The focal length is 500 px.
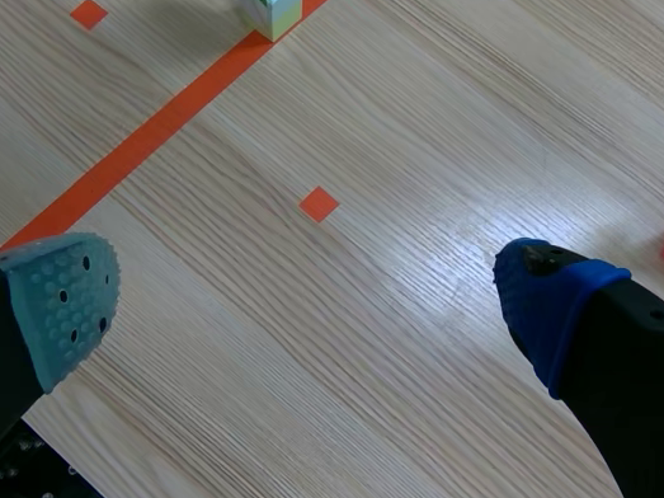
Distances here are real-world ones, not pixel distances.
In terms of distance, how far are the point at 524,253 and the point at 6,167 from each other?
338 millimetres

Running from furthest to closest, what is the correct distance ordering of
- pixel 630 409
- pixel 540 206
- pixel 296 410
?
pixel 540 206 > pixel 296 410 > pixel 630 409

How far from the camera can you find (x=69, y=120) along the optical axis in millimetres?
337

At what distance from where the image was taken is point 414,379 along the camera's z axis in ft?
1.02

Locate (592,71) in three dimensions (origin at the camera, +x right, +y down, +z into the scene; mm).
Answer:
(210, -143, 388)

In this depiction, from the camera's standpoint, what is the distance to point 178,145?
13.36 inches

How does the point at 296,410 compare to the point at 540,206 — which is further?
the point at 540,206

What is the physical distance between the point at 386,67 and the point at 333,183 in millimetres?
104

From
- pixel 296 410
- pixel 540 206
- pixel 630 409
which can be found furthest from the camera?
pixel 540 206

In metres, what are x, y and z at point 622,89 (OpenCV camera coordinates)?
(0.235, -0.129, 0.386)

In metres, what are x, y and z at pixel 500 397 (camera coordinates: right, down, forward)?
(0.108, 0.095, 0.313)

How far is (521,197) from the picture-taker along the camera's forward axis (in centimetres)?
35.3

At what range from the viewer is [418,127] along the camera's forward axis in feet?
1.18

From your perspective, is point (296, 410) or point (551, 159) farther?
point (551, 159)

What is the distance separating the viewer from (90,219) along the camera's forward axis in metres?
0.32

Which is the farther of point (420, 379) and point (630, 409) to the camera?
point (420, 379)

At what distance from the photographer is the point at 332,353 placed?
1.021ft

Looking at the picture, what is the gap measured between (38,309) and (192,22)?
13.21 inches

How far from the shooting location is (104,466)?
283 mm

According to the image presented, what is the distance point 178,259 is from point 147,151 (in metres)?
0.08

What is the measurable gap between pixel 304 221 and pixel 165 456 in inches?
6.43

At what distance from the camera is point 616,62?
392mm

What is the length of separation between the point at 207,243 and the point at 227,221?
19 millimetres
